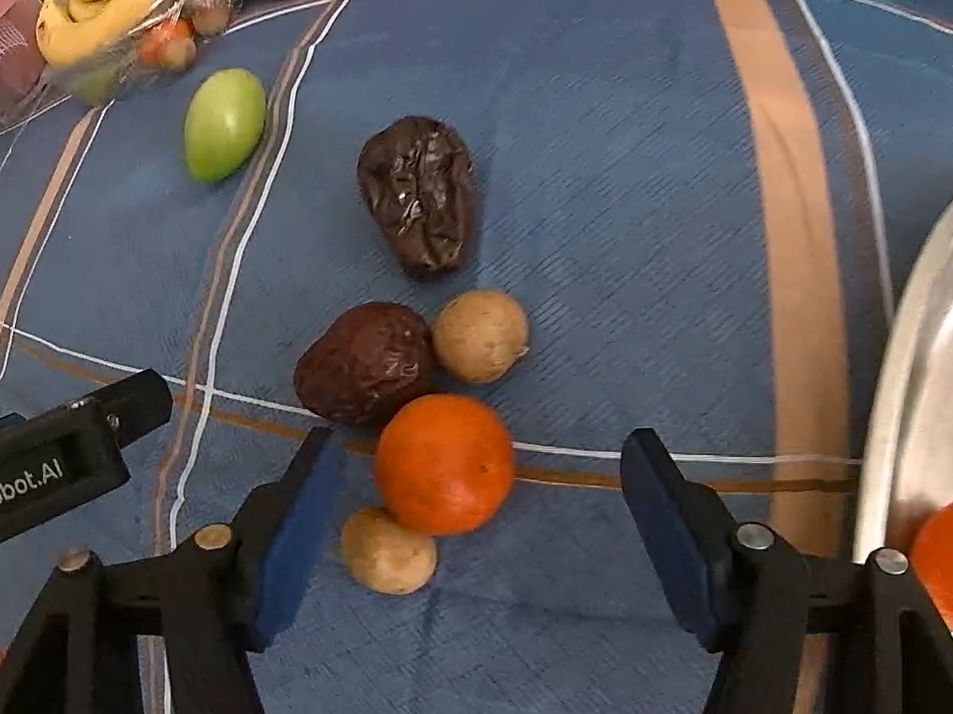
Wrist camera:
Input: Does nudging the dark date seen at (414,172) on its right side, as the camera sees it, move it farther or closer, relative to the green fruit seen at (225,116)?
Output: Closer.
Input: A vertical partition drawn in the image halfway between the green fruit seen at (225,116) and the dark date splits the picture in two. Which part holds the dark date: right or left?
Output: Right.
